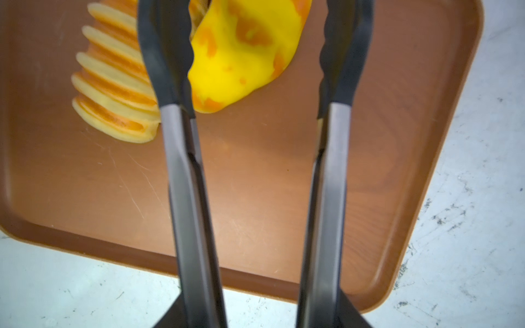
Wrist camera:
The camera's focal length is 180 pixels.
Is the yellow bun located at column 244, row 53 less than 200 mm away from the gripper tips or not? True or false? True
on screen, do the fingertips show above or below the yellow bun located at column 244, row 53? Below
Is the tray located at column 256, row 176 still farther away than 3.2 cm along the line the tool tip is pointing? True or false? True
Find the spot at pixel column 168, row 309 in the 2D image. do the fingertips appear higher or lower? Higher
